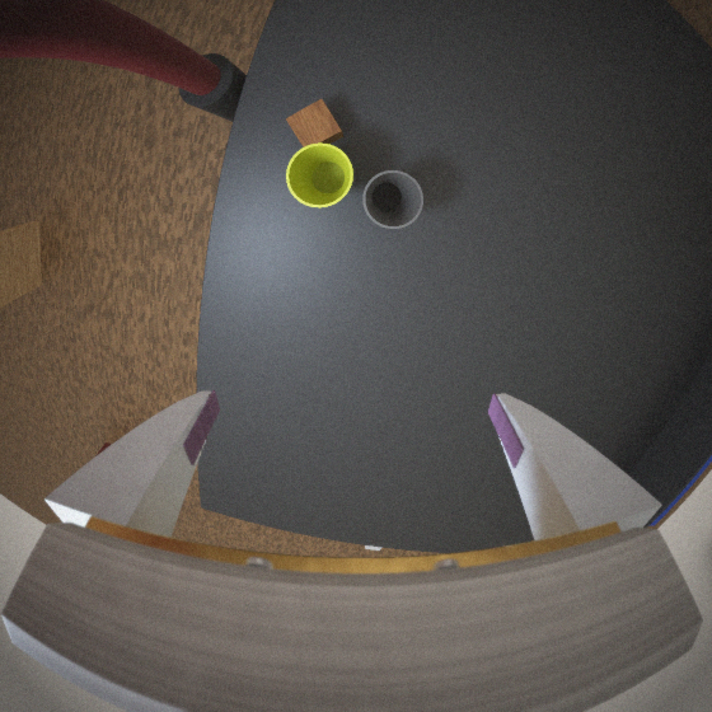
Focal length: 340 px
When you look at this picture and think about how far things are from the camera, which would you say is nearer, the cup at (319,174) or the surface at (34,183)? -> That's the cup at (319,174).
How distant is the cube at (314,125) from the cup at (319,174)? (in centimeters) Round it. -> Roughly 8 centimetres in a straight line.
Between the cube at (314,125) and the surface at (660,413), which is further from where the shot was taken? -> The surface at (660,413) is the more distant one.
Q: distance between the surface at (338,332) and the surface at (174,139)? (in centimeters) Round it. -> About 123 centimetres apart.
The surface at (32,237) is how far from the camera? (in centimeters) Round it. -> Roughly 115 centimetres from the viewpoint.
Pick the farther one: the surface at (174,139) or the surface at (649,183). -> That's the surface at (174,139).
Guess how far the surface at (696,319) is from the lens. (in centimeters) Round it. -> 52 centimetres from the camera.
